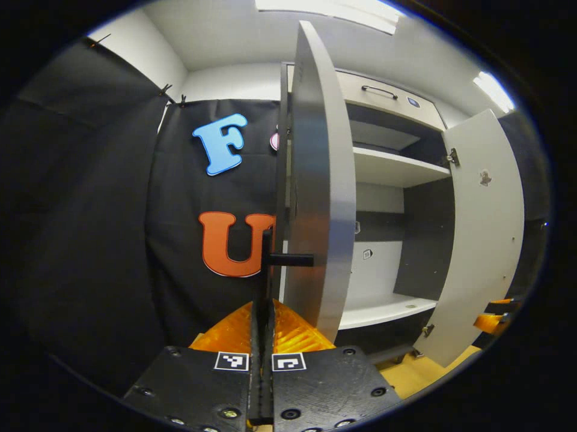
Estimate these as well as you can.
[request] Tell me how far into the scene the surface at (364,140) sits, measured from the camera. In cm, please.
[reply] ~55.1 centimetres.
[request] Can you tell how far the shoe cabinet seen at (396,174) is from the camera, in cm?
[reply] ~45.2 centimetres.
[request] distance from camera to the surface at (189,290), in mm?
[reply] ~635 millimetres.
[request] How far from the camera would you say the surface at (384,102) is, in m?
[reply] ~0.348 metres.
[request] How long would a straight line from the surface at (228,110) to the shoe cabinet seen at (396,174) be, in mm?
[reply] ~743 millimetres.
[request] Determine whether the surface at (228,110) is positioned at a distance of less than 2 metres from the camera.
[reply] Yes.
